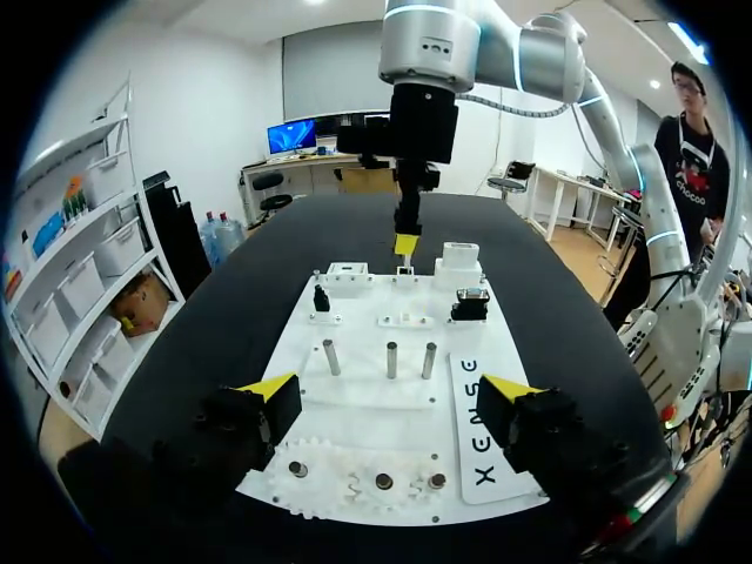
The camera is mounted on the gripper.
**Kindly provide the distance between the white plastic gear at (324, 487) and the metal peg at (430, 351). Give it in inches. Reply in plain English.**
The 3D distance between the white plastic gear at (324, 487) and the metal peg at (430, 351) comes to 5.0 inches.

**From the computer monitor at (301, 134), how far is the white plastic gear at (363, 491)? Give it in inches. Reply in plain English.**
Taking depth into account, the computer monitor at (301, 134) and the white plastic gear at (363, 491) are 124.2 inches apart.

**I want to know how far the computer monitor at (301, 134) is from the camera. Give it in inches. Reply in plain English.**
From the lens, the computer monitor at (301, 134) is about 94.4 inches away.

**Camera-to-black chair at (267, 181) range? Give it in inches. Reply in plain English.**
The estimated depth of the black chair at (267, 181) from the camera is 75.7 inches.

